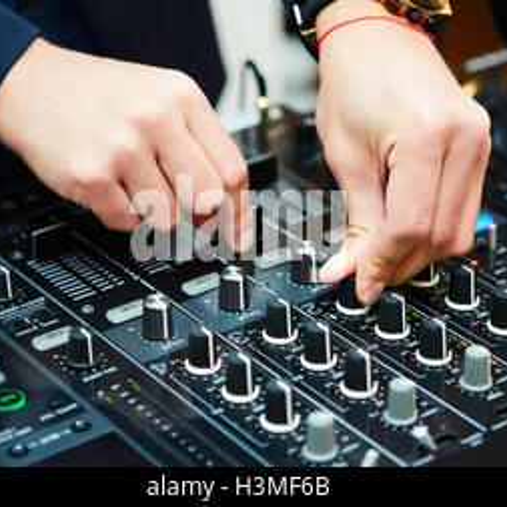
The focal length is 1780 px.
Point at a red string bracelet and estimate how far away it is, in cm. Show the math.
Pixel: (369, 21)
Edges: (323, 33), (421, 27)
Size in the image = √((421 - 323)² + (33 - 27)²) = 98 px
Actual size ≈ 5.3 cm
Distance from the camera = focal length · actual size / size in the image = 1780 · 5.3 / 98 = 96.3 cm
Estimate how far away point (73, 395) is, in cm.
84.6
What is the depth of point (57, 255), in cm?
97.0
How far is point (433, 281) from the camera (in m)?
0.935
